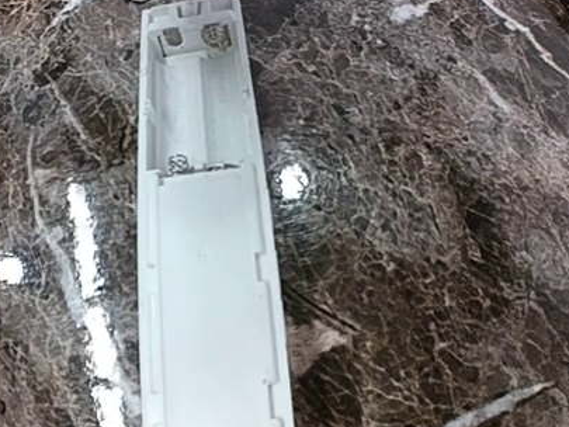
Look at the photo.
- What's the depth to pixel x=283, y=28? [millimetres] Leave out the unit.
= 153
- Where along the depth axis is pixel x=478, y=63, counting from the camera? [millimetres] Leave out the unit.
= 146
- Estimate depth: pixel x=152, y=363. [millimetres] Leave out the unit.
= 91
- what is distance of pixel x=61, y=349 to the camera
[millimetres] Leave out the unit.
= 111
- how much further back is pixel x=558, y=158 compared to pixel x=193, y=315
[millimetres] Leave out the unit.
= 37
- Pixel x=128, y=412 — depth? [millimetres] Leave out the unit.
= 105
